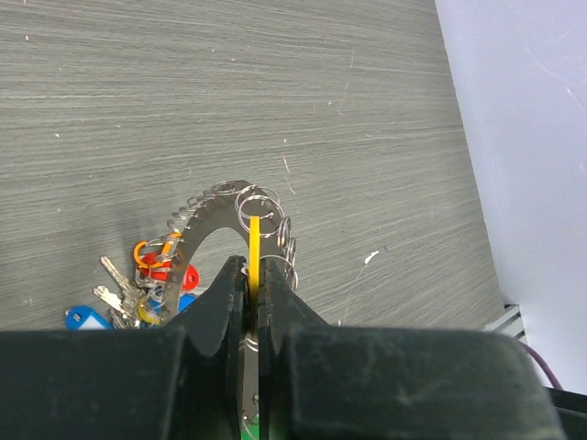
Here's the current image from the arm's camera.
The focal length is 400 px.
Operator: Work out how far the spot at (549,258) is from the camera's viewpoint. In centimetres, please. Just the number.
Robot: 62.0
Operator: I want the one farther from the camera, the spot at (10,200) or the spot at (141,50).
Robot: spot at (141,50)
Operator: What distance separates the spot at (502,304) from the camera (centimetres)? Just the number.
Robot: 63.9
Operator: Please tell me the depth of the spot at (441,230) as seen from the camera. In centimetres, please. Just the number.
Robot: 55.9
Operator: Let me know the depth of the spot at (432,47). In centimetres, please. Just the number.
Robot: 61.9
